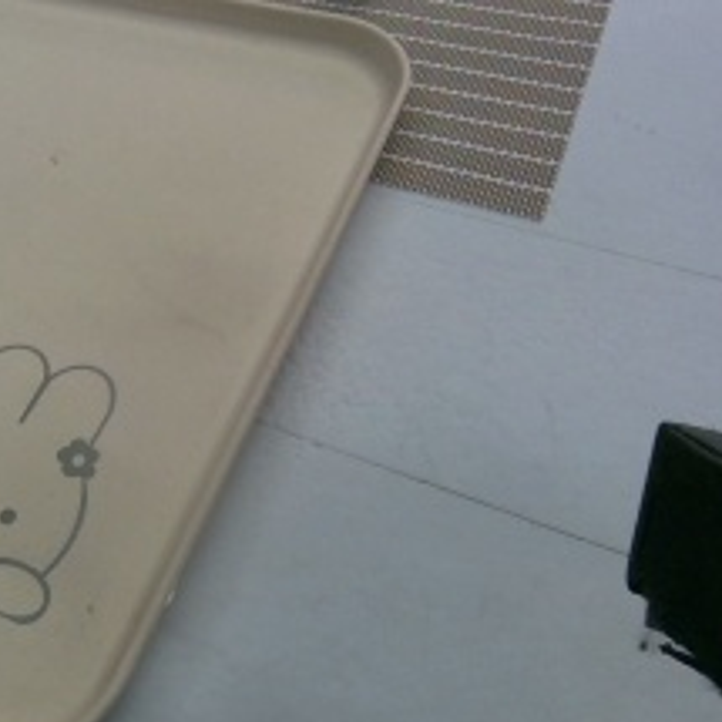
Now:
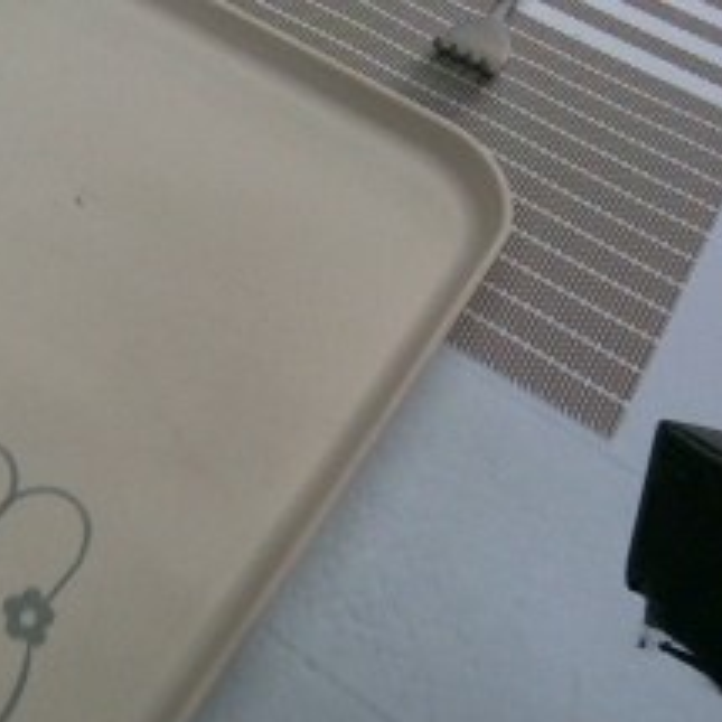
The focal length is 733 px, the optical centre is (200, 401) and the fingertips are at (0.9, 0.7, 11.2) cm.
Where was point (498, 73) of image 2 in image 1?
out of view
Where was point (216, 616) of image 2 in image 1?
[229, 425]
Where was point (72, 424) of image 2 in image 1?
[83, 318]
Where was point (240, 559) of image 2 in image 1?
[240, 380]
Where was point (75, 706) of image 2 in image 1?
[129, 514]
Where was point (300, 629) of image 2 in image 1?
[302, 421]
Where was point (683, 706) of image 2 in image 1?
[646, 403]
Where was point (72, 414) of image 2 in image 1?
[82, 310]
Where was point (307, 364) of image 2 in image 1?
[263, 228]
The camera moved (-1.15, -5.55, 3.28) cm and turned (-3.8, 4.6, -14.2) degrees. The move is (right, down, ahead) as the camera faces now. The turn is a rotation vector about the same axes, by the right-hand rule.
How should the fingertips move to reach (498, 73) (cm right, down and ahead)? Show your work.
Match in image 1: out of view, so can't triangulate
Estimated depth: about 25.8 cm
Right of the camera: about 10.6 cm
Down from the camera: about -11.7 cm
From the fingertips = (right, down, depth) - fingertips = (10.6, -11.7, 25.8) - (0.9, 0.7, 11.2) = (9.7, -12.4, 14.6) cm
Is that point where the fingertips would close? no
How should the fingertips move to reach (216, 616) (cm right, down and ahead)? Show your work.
Match in image 1: (229, 425)
Lens distortion: small
Corrected for the turn = (229, 425) rotated by (3.8, -4.6, 14.2) degrees = (170, 376)
Shift in y = 376 - 616 = -240 px
Pixels from centre = 376 - 401 = -25 px
Depth = (focal length * move down - pixels from centre * move ahead) / shift = (733 * (-5.55) - (-25) * 3.28) / (-240) = (-4068.15 - (-82)) / (-240) = -3986.15 / (-240) = 16.6 cm
Right of the camera = (x - centre x) * depth / focal length = (216 - 200) * 16.6 / 733 = 0.4 cm
Down from the camera = (y - centre y) * depth / focal length = (616 - 401) * 16.6 / 733 = 4.9 cm
From the fingertips = (right, down, depth) - fingertips = (0.4, 4.9, 16.6) - (0.9, 0.7, 11.2) = (-0.5, 4.2, 5.4) cm
Is that point where the fingertips would close? no
